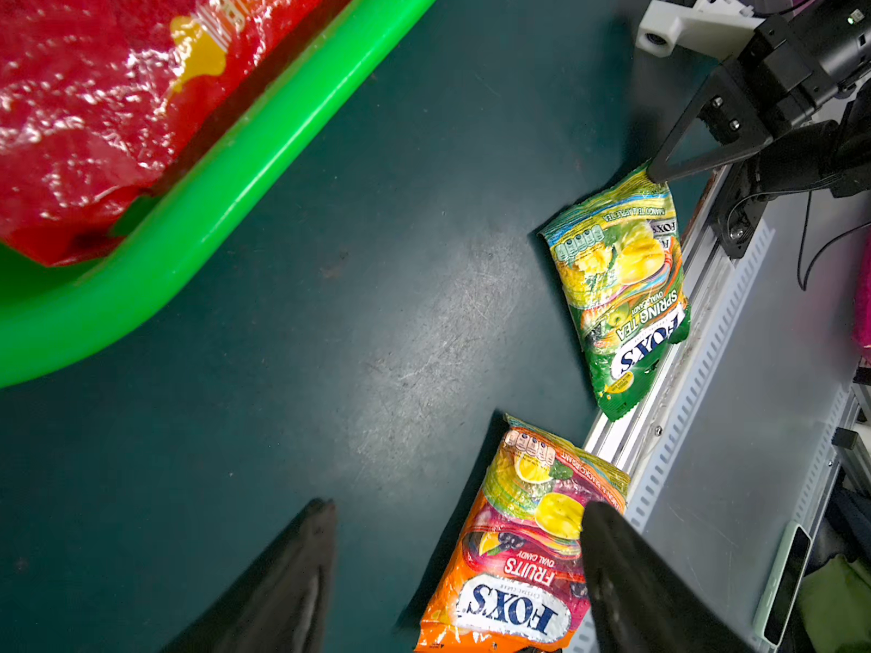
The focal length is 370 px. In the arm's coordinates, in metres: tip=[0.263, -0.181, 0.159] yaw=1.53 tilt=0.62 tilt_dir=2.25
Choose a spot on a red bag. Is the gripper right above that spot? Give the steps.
Red bag: pixel (86, 87)
Going straight down, the gripper lands at: (347, 389)
Error right in the image ≈ -0.081 m
Error up in the image ≈ 0.107 m
Image right, in the arm's axes = (cos(yaw), sin(yaw)) = (cos(1.53), sin(1.53)) = (0.041, 0.999)
Image up, in the arm's axes = (-sin(yaw), cos(yaw)) = (-0.999, 0.041)
Move = error right × image right + error up × image up = -0.081 × (0.041, 0.999) + 0.107 × (-0.999, 0.041) = (-0.110, -0.077) m
Target = tip + move = (0.263, -0.181) + (-0.110, -0.077) = (0.153, -0.258) m
Length of the move = √((-0.110)² + (-0.077)²) = 0.134 m
Lined up (within 0.02 m)? 0.134 ≥ 0.02, so no
